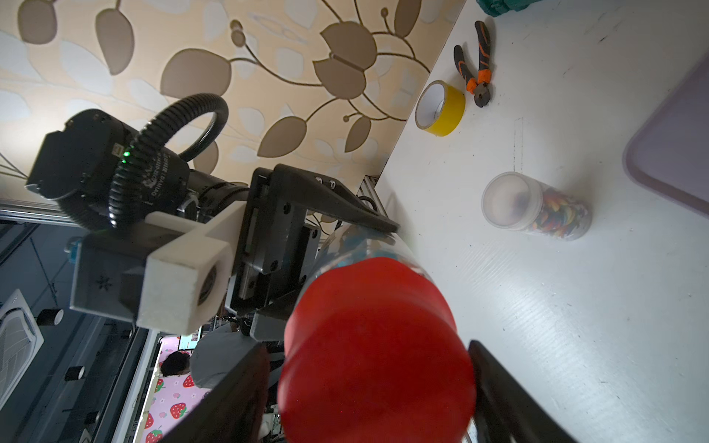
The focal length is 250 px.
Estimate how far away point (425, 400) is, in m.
0.071
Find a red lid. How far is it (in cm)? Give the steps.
Pixel: (377, 380)
Endpoints: (286, 350), (466, 350)
Size in pixels = 466 - 286 = 180 px
Physical size ~ 5.5 cm
Depth = focal length * physical size / size in pixels = 250 * 5.5 / 180 = 7.6 cm
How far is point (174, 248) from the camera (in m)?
0.100
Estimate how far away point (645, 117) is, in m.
0.251
